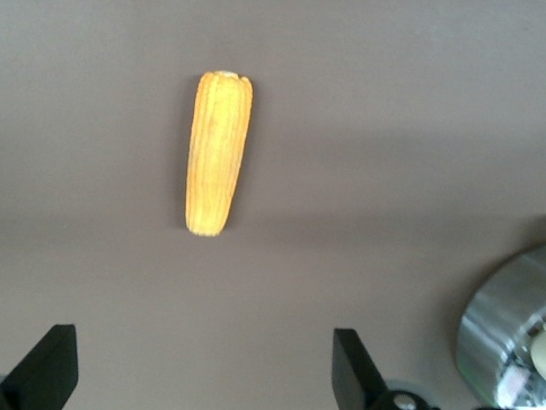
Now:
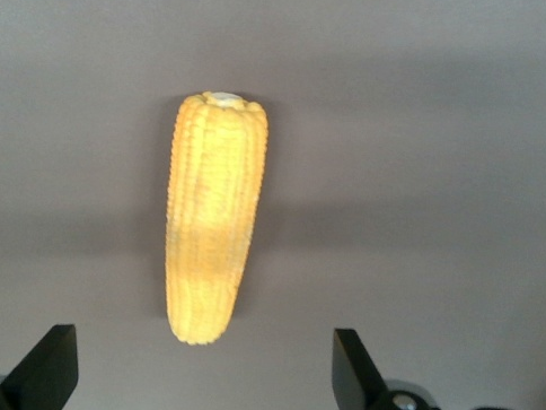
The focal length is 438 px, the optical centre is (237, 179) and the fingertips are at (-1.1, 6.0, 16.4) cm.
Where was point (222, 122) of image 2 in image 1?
[226, 84]
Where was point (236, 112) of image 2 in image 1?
[234, 79]
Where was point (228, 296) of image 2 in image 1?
[226, 199]
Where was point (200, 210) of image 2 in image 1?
[212, 137]
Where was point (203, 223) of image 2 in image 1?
[213, 146]
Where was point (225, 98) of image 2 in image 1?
[227, 73]
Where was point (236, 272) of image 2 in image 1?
[231, 183]
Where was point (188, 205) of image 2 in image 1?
[204, 134]
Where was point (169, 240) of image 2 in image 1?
[191, 160]
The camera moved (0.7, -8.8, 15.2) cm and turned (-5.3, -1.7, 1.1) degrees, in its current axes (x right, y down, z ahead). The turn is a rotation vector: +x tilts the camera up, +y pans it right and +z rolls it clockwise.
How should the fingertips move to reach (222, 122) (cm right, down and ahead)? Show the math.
In image 1: (226, 84)
Lens distortion: small
Without the rotation = (226, 84) rotated by (5.3, 1.7, -1.1) degrees = (237, 41)
Shift in y = 41 − 122 = -81 px
Pixels from centre = 41 − 179 = -138 px
Depth = (focal length × move down − pixels from centre × move ahead) ÷ shift = (438 × (-8.8) − (-138) × 15.2) ÷ (-81) = (-3854.4 − (-2097.6)) ÷ (-81) = -1756.8 ÷ (-81) = 21.7 cm
Right of the camera = (x − centre x) × depth ÷ focal length = (222 − 237) × 21.7 ÷ 438 = -0.7 cm
Down from the camera = (y − centre y) × depth ÷ focal length = (122 − 179) × 21.7 ÷ 438 = -2.8 cm
From the fingertips = (right, down, depth) − fingertips = (-0.7, -2.8, 21.7) − (-1.1, 6.0, 16.4) = (0.4, -8.8, 5.3) cm
Between the fingers? no
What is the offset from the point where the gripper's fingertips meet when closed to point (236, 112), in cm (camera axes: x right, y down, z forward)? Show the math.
In image 1: (234, 79)
Lens distortion: small
Without the rotation = (234, 79) rotated by (5.3, 1.7, -1.1) degrees = (245, 35)
Shift in y = 35 − 112 = -77 px
Pixels from centre = 35 − 179 = -144 px
Depth = (focal length × move down − pixels from centre × move ahead) ÷ shift = (438 × (-8.8) − (-144) × 15.2) ÷ (-77) = (-3854.4 − (-2188.8)) ÷ (-77) = -1665.6 ÷ (-77) = 21.6 cm
Right of the camera = (x − centre x) × depth ÷ focal length = (236 − 237) × 21.6 ÷ 438 = 0.0 cm
Down from the camera = (y − centre y) × depth ÷ focal length = (112 − 179) × 21.6 ÷ 438 = -3.3 cm
From the fingertips = (right, down, depth) − fingertips = (0.0, -3.3, 21.6) − (-1.1, 6.0, 16.4) = (1.1, -9.3, 5.2) cm
Between the fingers? no
